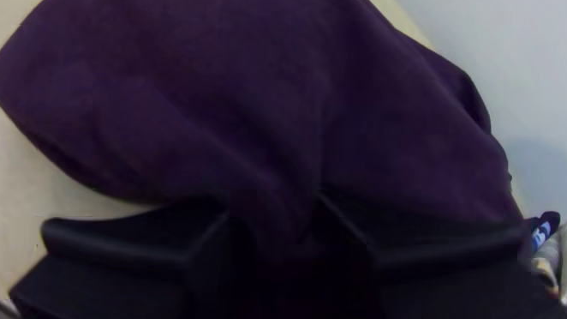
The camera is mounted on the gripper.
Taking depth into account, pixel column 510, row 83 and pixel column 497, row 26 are 3.1 inches apart.
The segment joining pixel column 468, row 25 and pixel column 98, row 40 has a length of 14.1 inches.
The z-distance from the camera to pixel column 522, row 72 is 10.5 inches.
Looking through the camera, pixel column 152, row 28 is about 3.4 inches away.
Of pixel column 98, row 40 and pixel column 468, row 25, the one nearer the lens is pixel column 98, row 40.
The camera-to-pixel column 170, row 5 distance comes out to 3.4 inches.
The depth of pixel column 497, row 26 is 9.8 inches.
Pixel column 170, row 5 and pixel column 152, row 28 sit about 0.4 inches from each other.
